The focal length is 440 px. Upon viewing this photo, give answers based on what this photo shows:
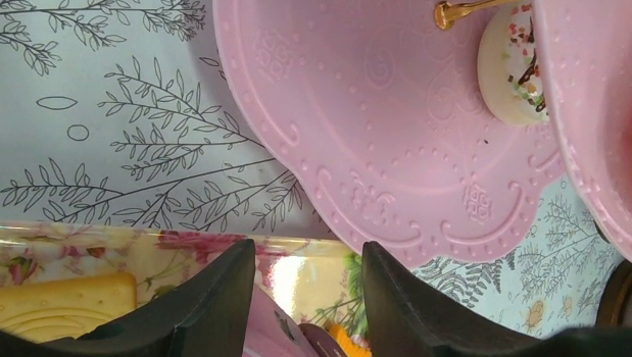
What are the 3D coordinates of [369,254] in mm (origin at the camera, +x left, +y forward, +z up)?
(-15, 127, -22)

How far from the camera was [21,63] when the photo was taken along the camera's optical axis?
0.14 meters

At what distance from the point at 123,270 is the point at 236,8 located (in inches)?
4.01

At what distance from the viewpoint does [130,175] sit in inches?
6.23

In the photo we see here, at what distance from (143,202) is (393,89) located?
0.415ft

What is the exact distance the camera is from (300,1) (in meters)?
0.18

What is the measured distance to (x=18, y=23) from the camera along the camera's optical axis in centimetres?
13.7

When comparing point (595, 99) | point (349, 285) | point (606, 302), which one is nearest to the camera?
point (595, 99)

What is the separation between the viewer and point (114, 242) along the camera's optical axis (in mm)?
147

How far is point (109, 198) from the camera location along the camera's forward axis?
6.10 inches

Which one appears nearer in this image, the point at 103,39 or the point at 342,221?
the point at 103,39

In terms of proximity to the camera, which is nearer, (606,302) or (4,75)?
(4,75)

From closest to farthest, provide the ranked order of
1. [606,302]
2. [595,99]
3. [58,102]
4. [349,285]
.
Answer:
1. [595,99]
2. [58,102]
3. [349,285]
4. [606,302]

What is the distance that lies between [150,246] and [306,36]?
4.15 inches

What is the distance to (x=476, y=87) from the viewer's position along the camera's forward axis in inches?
9.74

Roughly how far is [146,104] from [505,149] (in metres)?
0.21

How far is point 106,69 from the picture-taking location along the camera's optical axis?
0.15 metres

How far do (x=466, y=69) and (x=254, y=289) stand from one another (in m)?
0.17

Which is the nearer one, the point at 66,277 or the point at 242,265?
the point at 242,265

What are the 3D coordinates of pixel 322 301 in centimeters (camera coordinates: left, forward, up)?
(-0.3, 20.5, -5.8)

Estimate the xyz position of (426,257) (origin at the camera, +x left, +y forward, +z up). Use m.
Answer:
(-0.054, 0.215, -0.039)

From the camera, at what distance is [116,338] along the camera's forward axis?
68mm

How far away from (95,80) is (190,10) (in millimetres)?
43
